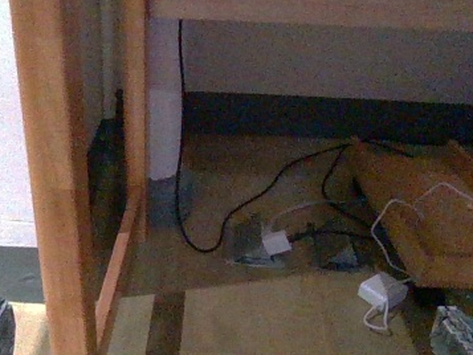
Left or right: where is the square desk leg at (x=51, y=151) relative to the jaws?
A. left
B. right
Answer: A
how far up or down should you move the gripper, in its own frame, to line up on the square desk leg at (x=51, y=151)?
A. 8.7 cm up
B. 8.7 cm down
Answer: B
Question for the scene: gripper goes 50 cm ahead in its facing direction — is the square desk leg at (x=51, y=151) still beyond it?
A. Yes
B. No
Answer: B
